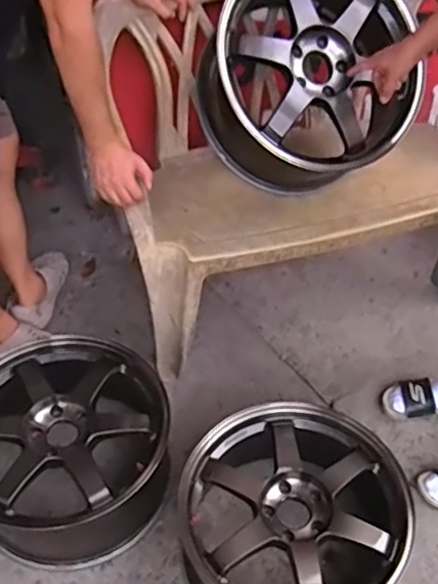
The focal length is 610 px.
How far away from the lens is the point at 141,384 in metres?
1.474

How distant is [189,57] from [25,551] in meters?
1.288

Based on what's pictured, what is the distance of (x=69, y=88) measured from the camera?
1229 millimetres

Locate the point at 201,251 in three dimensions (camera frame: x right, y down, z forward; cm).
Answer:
(-4.2, -9.4, 151.0)

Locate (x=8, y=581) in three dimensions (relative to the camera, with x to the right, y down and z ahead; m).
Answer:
(-0.480, 0.661, 1.360)

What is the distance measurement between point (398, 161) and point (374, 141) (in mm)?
232

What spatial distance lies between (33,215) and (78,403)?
3.345 ft

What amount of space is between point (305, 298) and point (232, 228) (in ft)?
1.580

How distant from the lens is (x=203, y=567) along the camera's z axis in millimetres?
1194

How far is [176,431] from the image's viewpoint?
5.515 ft

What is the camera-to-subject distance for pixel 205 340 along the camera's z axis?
74.96 inches

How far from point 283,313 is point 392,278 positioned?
39.6 centimetres

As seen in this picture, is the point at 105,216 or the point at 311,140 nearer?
the point at 311,140

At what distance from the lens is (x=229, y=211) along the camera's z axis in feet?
5.421

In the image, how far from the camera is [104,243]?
218.5cm

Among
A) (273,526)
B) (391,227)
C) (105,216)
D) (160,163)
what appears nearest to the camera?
(273,526)

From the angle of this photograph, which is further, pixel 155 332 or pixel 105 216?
pixel 105 216

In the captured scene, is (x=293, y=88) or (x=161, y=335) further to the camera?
(x=161, y=335)

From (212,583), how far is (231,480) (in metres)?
0.232

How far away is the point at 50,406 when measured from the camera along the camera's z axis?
142.4cm

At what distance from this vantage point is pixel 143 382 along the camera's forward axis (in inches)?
58.21

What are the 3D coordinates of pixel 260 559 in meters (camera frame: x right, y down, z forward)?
(0.098, 0.636, 1.397)

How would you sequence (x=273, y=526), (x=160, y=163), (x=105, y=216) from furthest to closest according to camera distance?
(x=105, y=216) → (x=160, y=163) → (x=273, y=526)
